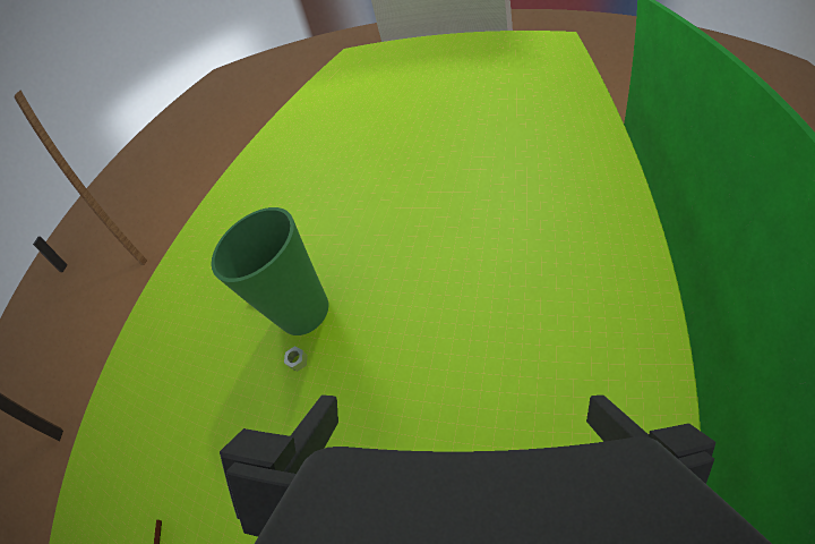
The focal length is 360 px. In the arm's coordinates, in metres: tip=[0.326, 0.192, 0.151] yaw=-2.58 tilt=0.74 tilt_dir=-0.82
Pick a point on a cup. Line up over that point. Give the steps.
Cup: pixel (281, 279)
Where the gripper would land if lowered straight down: (477, 449)
Gap right in the image ≈ -0.119 m
Gap up in the image ≈ 0.093 m
Image right, in the arm's axes = (cos(yaw), sin(yaw)) = (cos(-2.58), sin(-2.58)) = (-0.846, -0.533)
Image up, in the arm's axes = (-sin(yaw), cos(yaw)) = (0.533, -0.846)
Move = gap right · image right + gap up · image up = -0.119 · (-0.846, -0.533) + 0.093 · (0.533, -0.846) = (0.150, -0.015) m
Target = tip + move = (0.326, 0.192) + (0.150, -0.015) = (0.476, 0.177) m
Distance to move = √(0.150² + (-0.015)²) = 0.151 m
Lined up to begin with (within 0.02 m)? 0.151 ≥ 0.02, so no
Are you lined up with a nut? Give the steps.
Nut: pixel (291, 356)
Where the gripper would land if lowered straight down: (477, 449)
Gap right in the image ≈ -0.142 m
Gap up in the image ≈ 0.069 m
Image right, in the arm's axes = (cos(yaw), sin(yaw)) = (cos(-2.58), sin(-2.58)) = (-0.846, -0.533)
Image up, in the arm's axes = (-sin(yaw), cos(yaw)) = (0.533, -0.846)
Move = gap right · image right + gap up · image up = -0.142 · (-0.846, -0.533) + 0.069 · (0.533, -0.846) = (0.157, 0.017) m
Target = tip + move = (0.326, 0.192) + (0.157, 0.017) = (0.483, 0.209) m
Distance to move = √(0.157² + 0.017²) = 0.158 m
Lined up (within 0.02 m)? 0.158 ≥ 0.02, so no
